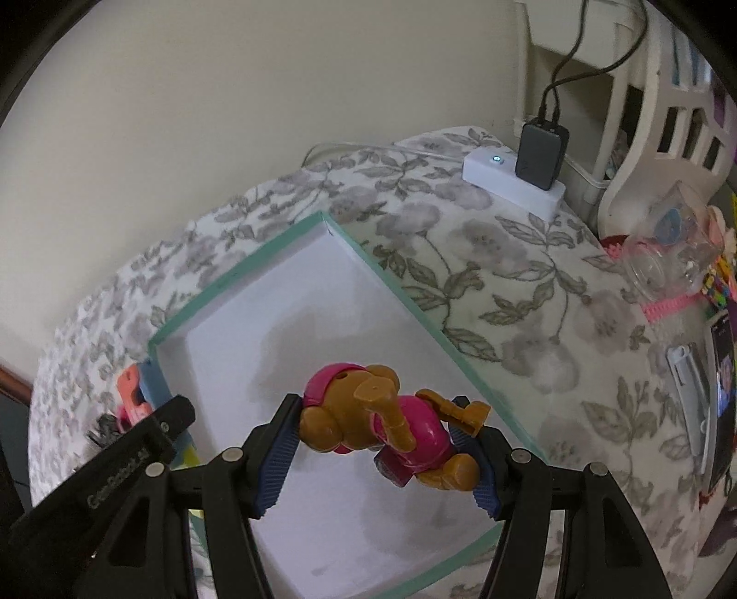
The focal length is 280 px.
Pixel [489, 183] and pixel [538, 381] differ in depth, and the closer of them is pixel [538, 381].
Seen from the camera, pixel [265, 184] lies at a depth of 35.5 centimeters.
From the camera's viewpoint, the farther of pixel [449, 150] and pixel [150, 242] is pixel [150, 242].
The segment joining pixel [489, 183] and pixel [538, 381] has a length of 21.4 centimeters.
